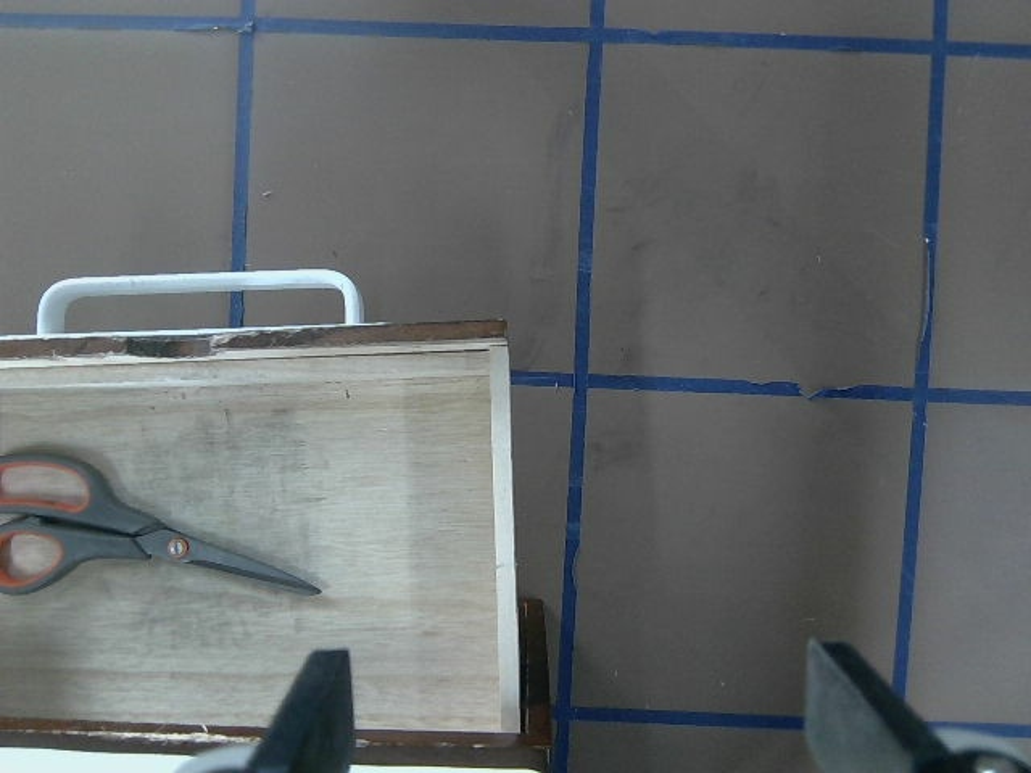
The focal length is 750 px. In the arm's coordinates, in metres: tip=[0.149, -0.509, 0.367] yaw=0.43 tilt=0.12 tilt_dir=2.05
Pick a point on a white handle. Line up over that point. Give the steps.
White handle: pixel (62, 293)
Going straight down, the gripper lands at: (545, 480)
Offset right in the picture ≈ -0.246 m
Offset up in the picture ≈ 0.116 m
Picture right, in the arm's axes = (cos(yaw), sin(yaw)) = (cos(0.43), sin(0.43)) = (0.909, 0.417)
Picture up, in the arm's axes = (-sin(yaw), cos(yaw)) = (-0.417, 0.909)
Move = offset right × picture right + offset up × picture up = -0.246 × (0.909, 0.417) + 0.116 × (-0.417, 0.909) = (-0.272, 0.003) m
New position = tip + move = (0.149, -0.509) + (-0.272, 0.003) = (-0.123, -0.506) m
Length of the move = √((-0.272)² + 0.003²) = 0.272 m
Lined up already (within 0.02 m)? 0.272 ≥ 0.02, so no
